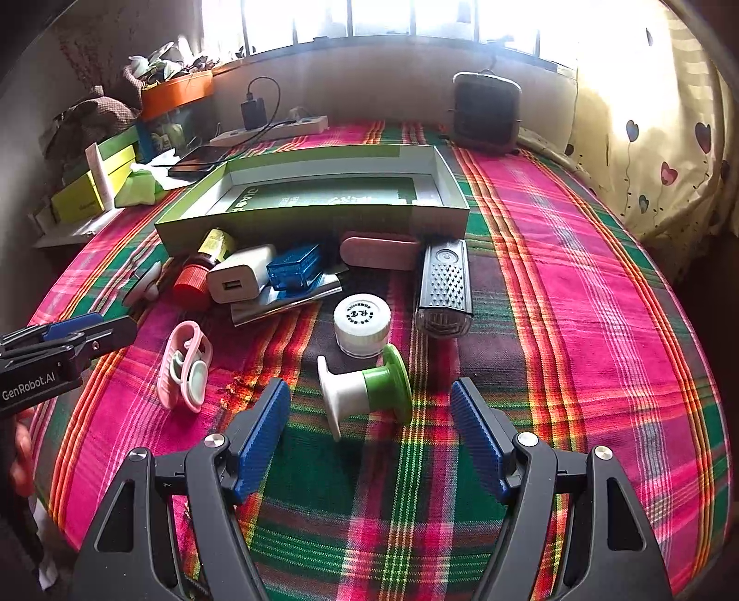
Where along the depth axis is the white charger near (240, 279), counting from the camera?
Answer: ~5.6 inches
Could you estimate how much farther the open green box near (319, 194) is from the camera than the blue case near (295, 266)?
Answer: ~4.4 inches
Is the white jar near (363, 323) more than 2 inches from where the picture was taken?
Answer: Yes
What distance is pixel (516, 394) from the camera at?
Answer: ~4.6 inches
